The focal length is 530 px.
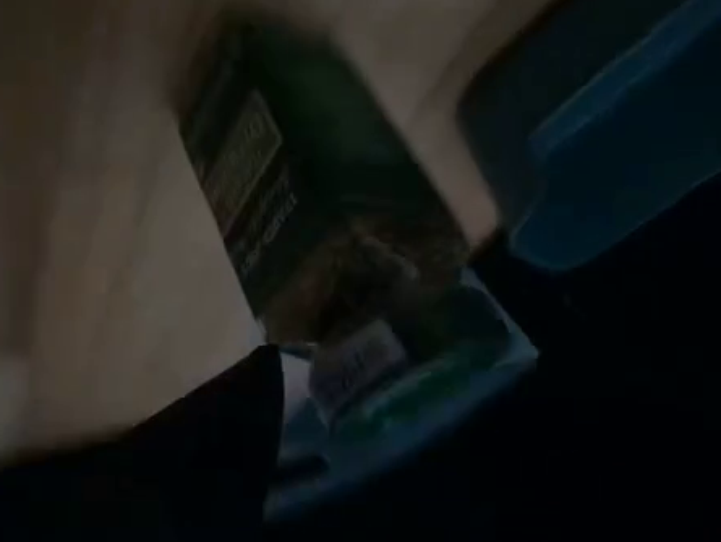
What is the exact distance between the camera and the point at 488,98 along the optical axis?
0.649 ft

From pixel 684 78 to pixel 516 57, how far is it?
0.322 feet

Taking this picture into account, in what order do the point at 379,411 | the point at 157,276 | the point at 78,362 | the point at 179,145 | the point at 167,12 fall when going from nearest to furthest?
1. the point at 379,411
2. the point at 167,12
3. the point at 179,145
4. the point at 157,276
5. the point at 78,362

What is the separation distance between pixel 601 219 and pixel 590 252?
1.7cm

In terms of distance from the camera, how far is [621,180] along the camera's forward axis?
0.249 meters

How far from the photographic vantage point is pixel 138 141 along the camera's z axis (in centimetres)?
16.1

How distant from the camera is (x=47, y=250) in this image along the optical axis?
0.181 metres

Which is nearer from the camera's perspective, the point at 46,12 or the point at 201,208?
the point at 46,12

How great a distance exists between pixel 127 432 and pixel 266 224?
28.3cm

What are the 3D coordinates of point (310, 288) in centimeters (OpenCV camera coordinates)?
(-1.1, 0.4, 11.4)

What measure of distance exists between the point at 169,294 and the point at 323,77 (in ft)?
0.460

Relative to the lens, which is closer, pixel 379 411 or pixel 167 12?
pixel 379 411

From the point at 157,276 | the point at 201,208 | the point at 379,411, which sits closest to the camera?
the point at 379,411

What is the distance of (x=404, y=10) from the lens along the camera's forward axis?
6.50 inches

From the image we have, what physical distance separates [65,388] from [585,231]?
268 millimetres

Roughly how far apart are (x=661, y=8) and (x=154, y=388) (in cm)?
30.0

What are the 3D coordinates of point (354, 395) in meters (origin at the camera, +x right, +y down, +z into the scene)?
(-0.001, 0.025, 0.105)

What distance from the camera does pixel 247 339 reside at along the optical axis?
31.2 centimetres

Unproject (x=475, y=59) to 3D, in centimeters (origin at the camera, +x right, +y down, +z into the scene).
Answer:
(4.4, -8.0, 19.9)

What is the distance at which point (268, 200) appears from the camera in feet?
0.405

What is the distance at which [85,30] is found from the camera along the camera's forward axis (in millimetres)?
127

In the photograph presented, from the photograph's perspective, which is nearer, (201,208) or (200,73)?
(200,73)

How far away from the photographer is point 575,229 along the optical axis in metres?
0.253
